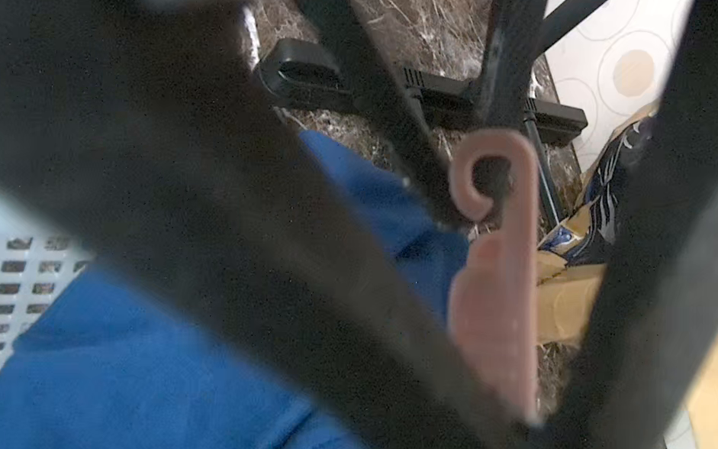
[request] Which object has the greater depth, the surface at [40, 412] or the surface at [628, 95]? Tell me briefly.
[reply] The surface at [628, 95], by depth.
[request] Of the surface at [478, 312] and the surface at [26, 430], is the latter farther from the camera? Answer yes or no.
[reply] Yes.
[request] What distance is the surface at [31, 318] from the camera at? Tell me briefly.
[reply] Around 10.1 inches.
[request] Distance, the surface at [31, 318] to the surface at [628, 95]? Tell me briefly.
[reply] They're about 23.3 inches apart.
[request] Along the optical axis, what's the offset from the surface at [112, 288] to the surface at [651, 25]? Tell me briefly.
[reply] About 13.1 inches further away.
